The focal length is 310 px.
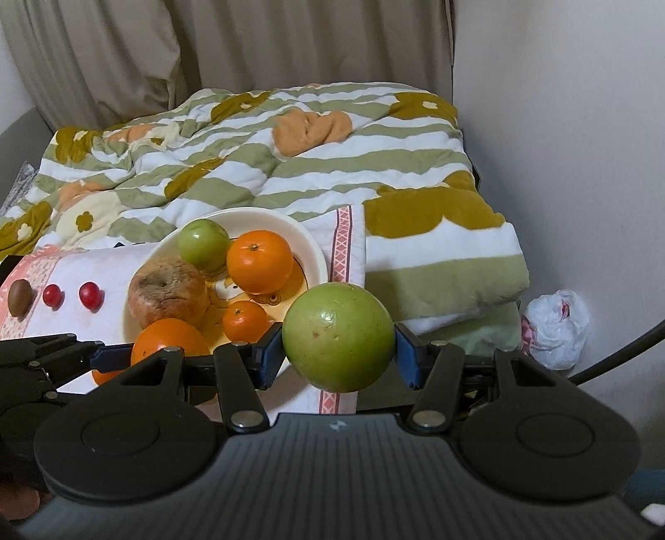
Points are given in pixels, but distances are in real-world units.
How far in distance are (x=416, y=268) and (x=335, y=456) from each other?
38.5 centimetres

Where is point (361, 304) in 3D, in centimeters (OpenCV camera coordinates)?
(0.9, 1.8, 11.8)

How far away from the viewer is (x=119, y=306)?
284 mm

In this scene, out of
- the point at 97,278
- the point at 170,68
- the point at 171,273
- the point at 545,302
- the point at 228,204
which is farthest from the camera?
the point at 170,68

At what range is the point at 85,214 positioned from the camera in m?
0.691

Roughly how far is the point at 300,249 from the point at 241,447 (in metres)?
0.236

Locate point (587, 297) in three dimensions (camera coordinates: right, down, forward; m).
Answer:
(0.476, 0.080, 0.445)

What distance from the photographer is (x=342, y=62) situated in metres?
1.148

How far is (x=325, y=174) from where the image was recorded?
2.328 ft

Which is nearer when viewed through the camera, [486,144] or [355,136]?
[355,136]

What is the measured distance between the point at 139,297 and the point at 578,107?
69.9 centimetres

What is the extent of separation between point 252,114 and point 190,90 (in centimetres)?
52.9

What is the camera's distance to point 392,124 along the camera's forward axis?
0.803m

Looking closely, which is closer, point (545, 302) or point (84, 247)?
point (545, 302)

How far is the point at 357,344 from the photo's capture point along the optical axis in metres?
0.109

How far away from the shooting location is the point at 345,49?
1.101 m

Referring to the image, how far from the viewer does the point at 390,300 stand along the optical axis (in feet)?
1.396

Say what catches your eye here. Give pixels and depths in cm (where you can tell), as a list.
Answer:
- brown kiwi [19,297]
- plate [315,258]: 25.9 cm
- white plastic bag [555,327]: 47.1 cm
- green apple [339,337]: 10.9 cm
